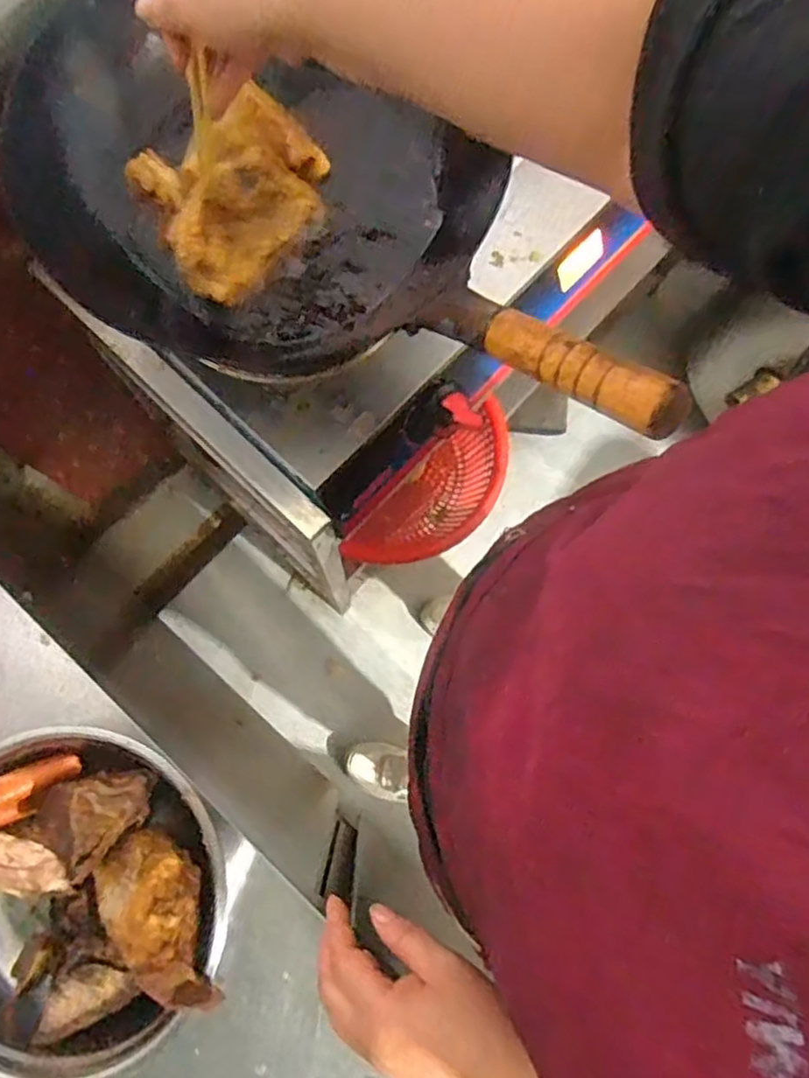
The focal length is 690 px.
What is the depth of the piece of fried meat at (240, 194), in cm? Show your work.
Edge pixels: (172, 257), (324, 153)
True span: about 15.0 cm
Apparent span = sqrt((324 - 172)^2 + (257 - 153)^2) = 184 px
Distance from the camera = focal length * true span / apparent span = 690 * 15.0 / 184 = 56.2 cm
